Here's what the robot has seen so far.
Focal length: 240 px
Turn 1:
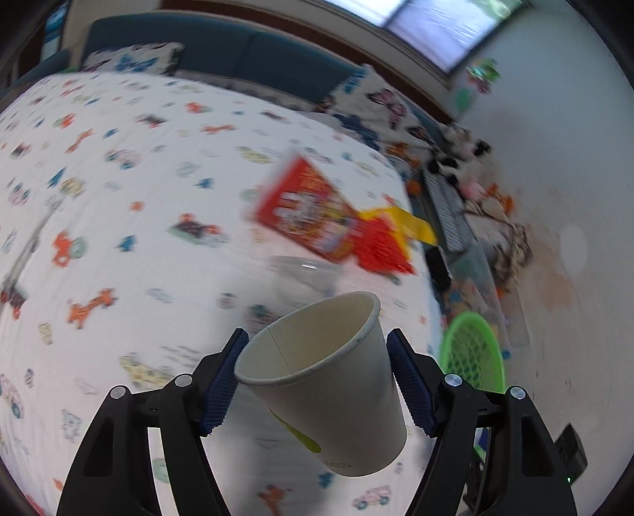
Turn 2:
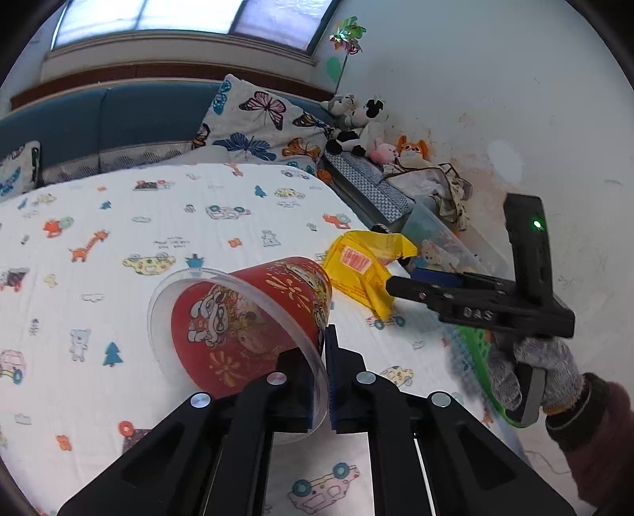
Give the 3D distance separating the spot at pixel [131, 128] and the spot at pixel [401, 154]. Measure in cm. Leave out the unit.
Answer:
117.3
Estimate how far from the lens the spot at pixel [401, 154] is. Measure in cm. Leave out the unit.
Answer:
98.3
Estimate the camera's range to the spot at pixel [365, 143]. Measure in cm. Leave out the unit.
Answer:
105.0
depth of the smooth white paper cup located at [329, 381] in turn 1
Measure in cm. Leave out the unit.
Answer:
7.6
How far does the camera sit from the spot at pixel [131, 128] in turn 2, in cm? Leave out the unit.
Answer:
62.6
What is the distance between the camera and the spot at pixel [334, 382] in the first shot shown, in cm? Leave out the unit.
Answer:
7.7
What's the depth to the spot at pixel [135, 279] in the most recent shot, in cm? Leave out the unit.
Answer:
16.4
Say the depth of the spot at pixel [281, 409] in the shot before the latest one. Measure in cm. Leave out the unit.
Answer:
8.3
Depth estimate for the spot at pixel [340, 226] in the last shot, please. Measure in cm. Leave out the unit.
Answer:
33.8
